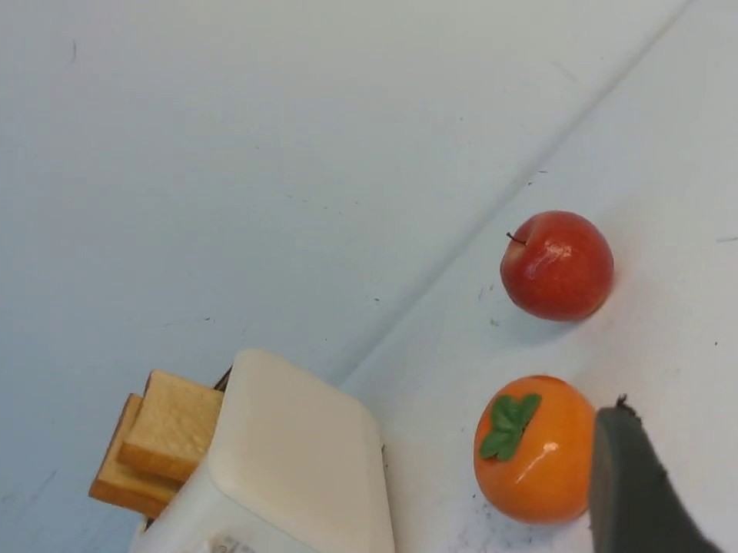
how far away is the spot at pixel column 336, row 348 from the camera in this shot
34.9 inches

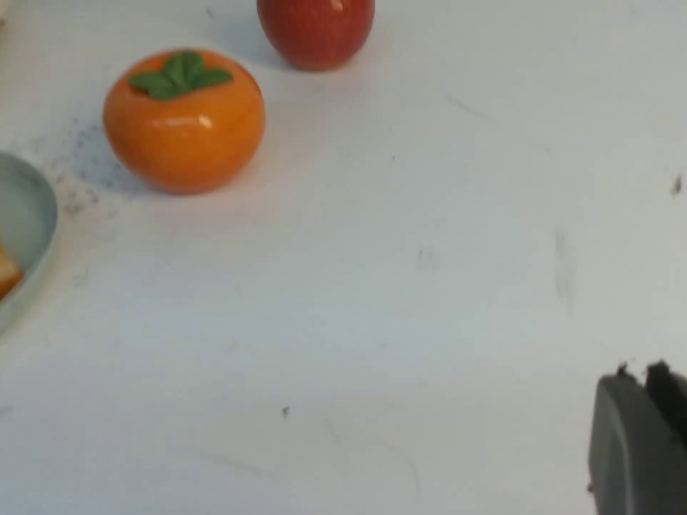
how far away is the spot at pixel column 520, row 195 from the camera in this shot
13.8 inches

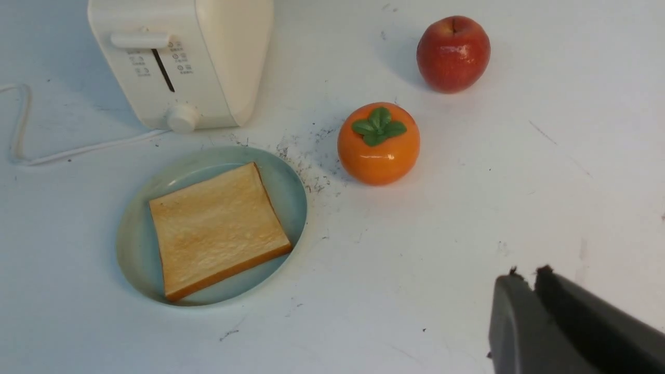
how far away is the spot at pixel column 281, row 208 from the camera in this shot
18.7 inches

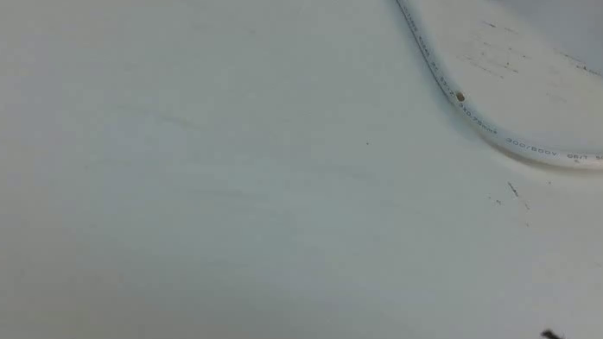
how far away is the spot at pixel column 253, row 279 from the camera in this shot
8.9 inches

